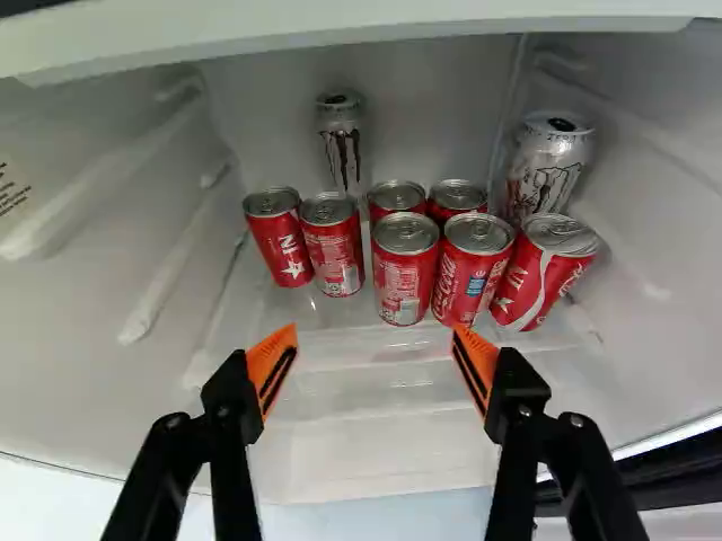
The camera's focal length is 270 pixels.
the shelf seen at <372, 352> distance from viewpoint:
267 millimeters.
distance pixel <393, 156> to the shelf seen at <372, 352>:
278 millimeters.
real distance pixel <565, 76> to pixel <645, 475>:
382 millimeters.
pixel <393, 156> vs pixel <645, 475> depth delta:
156 millimeters.
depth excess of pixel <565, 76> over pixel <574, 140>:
49 millimeters.
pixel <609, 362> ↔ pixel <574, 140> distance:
204 millimeters.
